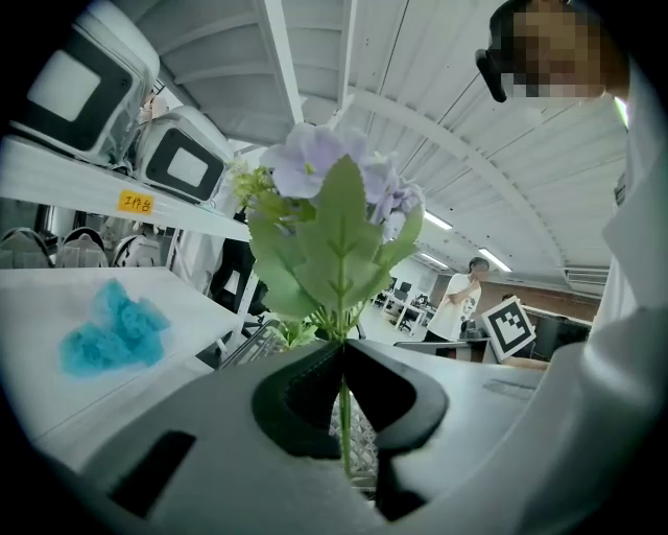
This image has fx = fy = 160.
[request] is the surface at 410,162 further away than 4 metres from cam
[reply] No.
